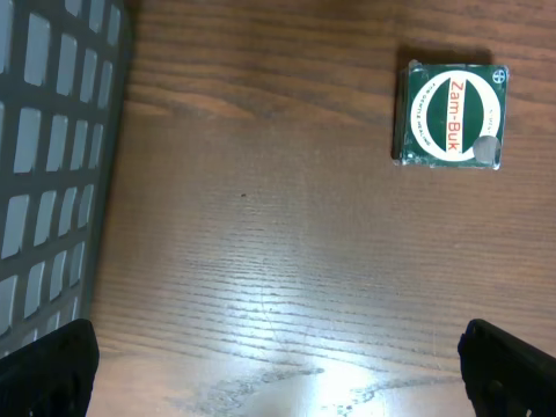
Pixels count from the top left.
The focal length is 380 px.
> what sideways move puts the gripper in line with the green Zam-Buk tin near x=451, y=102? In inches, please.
right by 4.3 in
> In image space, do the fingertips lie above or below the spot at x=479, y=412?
above
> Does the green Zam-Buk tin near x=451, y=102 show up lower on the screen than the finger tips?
no
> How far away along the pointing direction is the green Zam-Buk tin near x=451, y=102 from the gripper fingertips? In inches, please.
around 6.6 in
